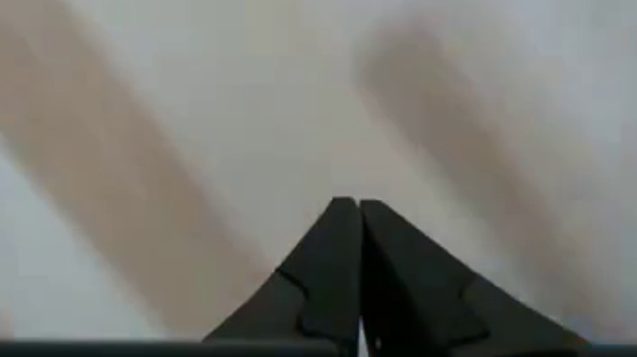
Prompt: Camera distance of the spot at x=462, y=92 in centimetres? Number only.
Response: 16

Prompt: How much distance separates the camera from the spot at x=212, y=164 in centimetres? Number only.
Response: 16

Prompt: Please compare the spot at x=515, y=231 and the spot at x=320, y=231 and say which is nearer to the camera.
Response: spot at x=320, y=231

Prompt: What's the range from the camera to the spot at x=98, y=20 in centimetres? Number only.
Response: 15

